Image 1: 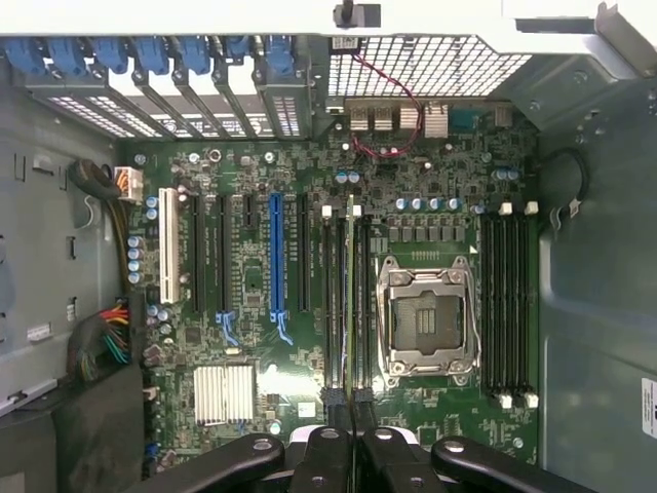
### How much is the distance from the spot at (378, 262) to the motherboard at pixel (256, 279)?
97 mm

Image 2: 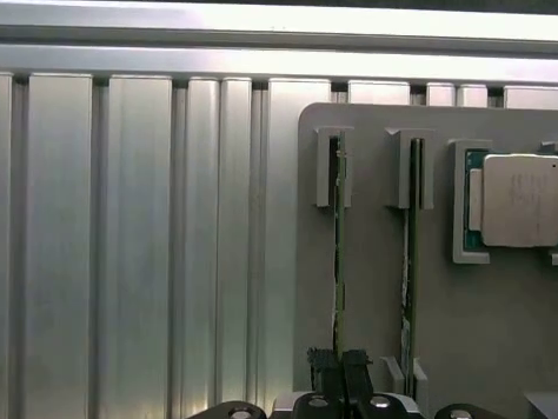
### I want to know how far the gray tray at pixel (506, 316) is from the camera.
222 mm

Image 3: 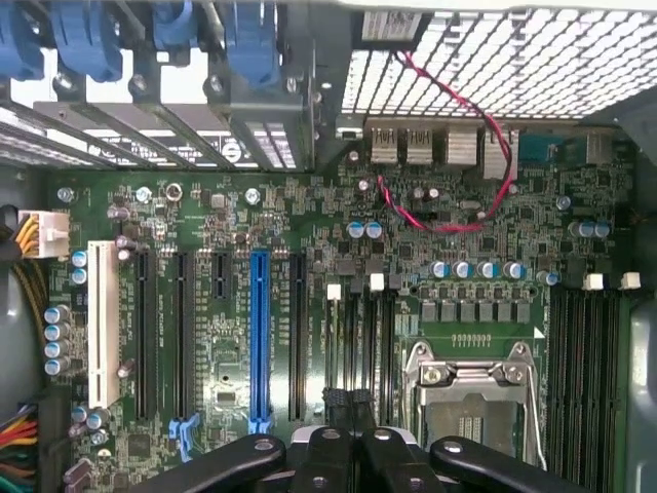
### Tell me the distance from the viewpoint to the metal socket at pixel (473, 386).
219 mm

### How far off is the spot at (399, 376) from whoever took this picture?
225 mm

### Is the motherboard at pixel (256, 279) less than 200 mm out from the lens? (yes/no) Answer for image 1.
No

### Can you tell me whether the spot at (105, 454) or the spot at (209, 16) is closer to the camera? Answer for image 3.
The spot at (209, 16)

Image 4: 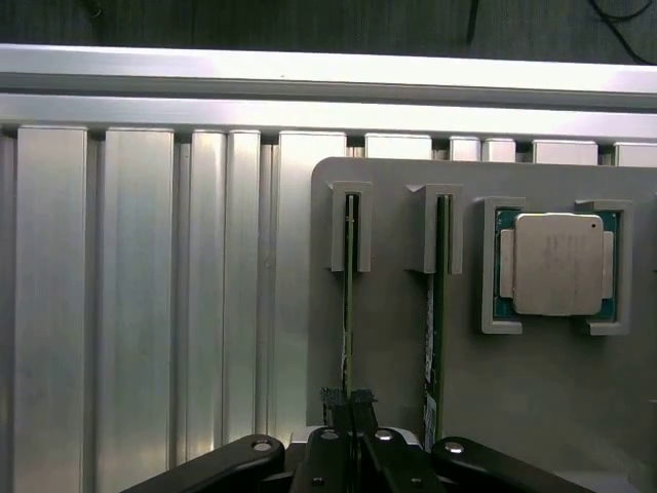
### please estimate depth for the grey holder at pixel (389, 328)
179 mm

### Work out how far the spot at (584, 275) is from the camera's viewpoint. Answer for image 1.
275 mm

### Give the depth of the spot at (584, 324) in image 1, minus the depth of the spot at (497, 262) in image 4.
103 mm

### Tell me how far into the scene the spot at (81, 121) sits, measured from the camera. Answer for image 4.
183 mm

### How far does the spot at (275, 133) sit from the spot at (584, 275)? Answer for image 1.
240 mm

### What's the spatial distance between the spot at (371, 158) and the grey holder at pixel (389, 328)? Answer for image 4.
76 mm

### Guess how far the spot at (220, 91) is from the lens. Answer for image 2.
234 mm

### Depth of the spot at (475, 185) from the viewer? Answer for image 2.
208 mm

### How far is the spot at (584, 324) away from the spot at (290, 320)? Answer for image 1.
210 mm

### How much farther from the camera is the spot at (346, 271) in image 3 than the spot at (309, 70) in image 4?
31 mm

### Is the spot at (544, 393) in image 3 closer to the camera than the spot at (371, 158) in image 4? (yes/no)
No

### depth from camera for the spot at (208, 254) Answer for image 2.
236 mm

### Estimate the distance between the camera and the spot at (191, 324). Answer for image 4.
186 mm

